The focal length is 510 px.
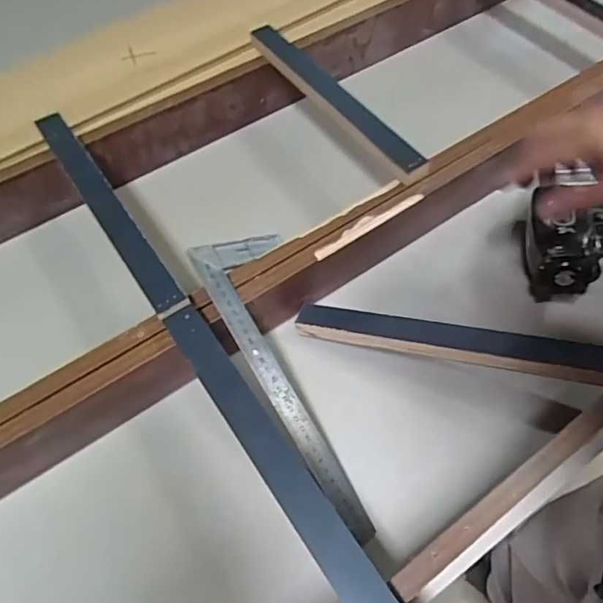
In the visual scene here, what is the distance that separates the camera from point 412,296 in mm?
562

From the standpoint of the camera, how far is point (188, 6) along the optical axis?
2.502 feet

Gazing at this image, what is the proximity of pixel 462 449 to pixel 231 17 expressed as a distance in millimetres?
657

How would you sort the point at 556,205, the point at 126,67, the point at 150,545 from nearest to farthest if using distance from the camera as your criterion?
the point at 556,205
the point at 150,545
the point at 126,67

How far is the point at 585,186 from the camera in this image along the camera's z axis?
15.16 inches

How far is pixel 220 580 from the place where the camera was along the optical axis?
17.25 inches

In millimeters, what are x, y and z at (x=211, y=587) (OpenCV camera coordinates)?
(-75, 243, 438)

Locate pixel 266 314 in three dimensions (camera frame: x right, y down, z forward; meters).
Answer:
(-0.034, 0.014, 0.522)

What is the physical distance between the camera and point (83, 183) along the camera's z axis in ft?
1.770

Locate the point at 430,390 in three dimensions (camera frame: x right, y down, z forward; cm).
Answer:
(13.3, 9.1, 50.8)

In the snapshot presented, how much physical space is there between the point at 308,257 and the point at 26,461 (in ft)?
1.011

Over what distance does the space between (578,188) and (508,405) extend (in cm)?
21.5

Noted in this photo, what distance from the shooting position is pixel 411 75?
774mm

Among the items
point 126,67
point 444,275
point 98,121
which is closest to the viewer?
point 444,275

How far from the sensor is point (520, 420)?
0.476 m

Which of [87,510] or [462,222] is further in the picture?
[462,222]

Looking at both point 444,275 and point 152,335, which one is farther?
point 444,275

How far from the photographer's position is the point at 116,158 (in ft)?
2.069

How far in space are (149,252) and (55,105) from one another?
0.331 metres

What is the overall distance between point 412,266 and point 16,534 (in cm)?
46.2

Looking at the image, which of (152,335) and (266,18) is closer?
(152,335)

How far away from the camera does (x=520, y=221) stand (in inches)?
23.13

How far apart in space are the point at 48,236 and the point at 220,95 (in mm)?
267
